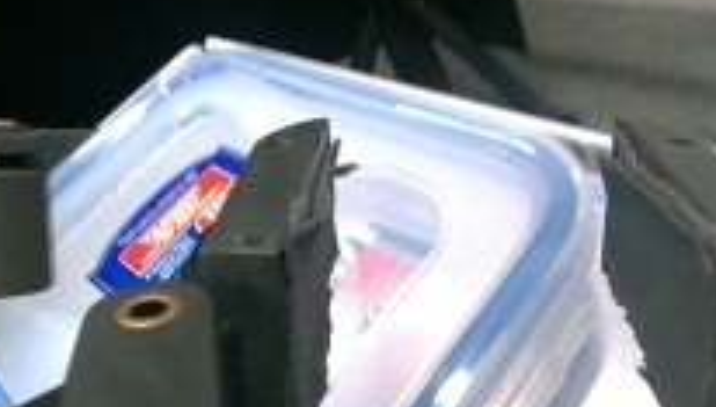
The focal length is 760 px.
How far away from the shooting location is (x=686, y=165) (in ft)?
0.293

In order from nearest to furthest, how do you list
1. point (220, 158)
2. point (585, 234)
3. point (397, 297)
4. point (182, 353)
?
point (182, 353), point (585, 234), point (397, 297), point (220, 158)

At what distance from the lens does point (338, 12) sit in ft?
4.914

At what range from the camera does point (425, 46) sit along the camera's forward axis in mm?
1590

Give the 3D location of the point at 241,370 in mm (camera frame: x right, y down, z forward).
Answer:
(-11, 16, 77)

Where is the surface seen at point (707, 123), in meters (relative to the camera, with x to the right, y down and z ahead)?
(0.642, -0.146, 1.337)

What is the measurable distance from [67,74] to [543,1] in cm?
109.2

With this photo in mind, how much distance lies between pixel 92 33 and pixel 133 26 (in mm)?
69

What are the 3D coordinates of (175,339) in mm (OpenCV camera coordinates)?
(-16, 12, 68)

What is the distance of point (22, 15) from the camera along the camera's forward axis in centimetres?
108.8

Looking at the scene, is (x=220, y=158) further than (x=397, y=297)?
Yes

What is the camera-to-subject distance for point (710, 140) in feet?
4.291

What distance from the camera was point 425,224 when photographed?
0.608 ft

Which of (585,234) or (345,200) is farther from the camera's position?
(345,200)

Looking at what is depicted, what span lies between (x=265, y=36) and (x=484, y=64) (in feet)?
1.396

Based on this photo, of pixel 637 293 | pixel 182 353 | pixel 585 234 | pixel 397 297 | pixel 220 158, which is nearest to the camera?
pixel 182 353

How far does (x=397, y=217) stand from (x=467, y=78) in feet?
4.857

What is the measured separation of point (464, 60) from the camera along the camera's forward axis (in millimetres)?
1487

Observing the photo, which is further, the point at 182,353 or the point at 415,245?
the point at 415,245

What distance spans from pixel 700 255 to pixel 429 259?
105mm

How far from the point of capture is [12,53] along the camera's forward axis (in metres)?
1.093

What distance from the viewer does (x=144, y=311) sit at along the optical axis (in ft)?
0.242

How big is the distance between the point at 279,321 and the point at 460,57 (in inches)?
57.30
